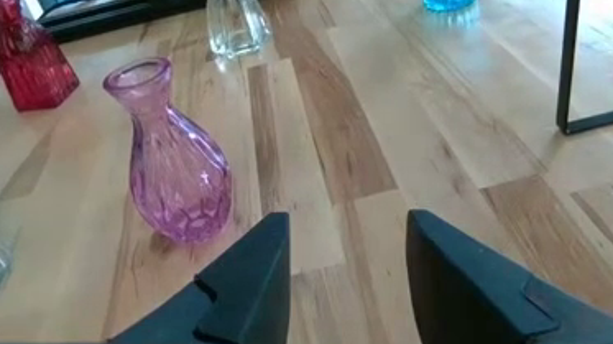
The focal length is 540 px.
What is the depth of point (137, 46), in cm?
64.8
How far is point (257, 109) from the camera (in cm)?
45.9
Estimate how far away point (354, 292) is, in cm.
27.8
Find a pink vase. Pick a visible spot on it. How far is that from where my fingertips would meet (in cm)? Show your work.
Where the fingertips would meet: at (351, 233), depth ≈ 10.9 cm
Pink vase: at (166, 158), depth ≈ 30.2 cm
Ahead = object depth − fingertip depth = 30.2 − 10.9 = 19.3 cm
Right of the fingertips ≈ -8.6 cm
Down from the fingertips ≈ -0.9 cm
Straight-line distance = √(ahead² + right² + down²) = √(19.3² + (-8.6)² + (-0.9)²) = 21.1 cm
